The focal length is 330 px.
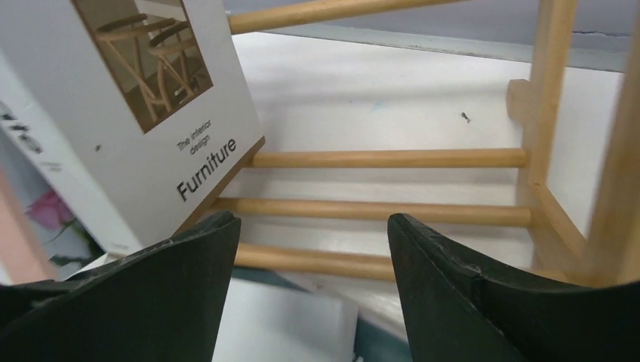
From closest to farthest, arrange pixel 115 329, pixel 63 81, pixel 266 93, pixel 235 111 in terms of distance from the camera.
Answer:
pixel 115 329, pixel 63 81, pixel 235 111, pixel 266 93

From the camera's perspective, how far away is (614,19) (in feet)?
0.923

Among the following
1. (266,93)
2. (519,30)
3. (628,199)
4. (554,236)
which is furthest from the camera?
(266,93)

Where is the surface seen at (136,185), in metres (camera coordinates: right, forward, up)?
(-0.111, 0.198, -0.004)

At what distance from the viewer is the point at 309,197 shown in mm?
321

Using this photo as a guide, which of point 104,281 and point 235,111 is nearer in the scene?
point 104,281

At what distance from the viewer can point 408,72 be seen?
1.128 feet

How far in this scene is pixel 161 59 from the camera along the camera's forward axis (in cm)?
21.0

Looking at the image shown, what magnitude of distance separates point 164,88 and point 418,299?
0.198 m

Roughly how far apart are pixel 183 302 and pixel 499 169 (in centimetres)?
27.1

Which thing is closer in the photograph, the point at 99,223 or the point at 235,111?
the point at 99,223

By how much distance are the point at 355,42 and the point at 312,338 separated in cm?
33.1

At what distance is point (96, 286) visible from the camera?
6.1 centimetres

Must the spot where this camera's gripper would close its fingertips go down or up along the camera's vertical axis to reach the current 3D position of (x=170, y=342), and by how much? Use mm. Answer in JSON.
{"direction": "down", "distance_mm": 24}

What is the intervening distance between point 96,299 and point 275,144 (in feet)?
1.010

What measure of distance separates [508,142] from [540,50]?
0.318 feet

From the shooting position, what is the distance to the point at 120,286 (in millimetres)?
67

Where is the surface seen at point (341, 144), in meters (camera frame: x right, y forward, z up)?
(0.025, 0.334, 0.036)

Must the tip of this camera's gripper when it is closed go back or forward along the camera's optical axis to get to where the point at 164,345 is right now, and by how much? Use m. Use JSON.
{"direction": "back", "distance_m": 0.068}

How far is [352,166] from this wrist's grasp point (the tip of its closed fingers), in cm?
14.0

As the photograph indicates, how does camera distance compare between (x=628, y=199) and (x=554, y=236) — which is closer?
(x=628, y=199)

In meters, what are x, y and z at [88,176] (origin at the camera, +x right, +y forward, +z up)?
(-0.121, 0.171, 0.001)

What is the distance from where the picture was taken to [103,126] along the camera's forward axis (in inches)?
6.96

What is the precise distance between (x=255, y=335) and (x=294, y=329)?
0.022 meters

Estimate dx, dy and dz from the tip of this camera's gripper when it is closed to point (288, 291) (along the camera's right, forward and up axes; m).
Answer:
(-0.013, 0.024, -0.041)

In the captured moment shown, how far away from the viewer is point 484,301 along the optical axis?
67mm

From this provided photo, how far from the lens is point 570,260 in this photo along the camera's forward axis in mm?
163
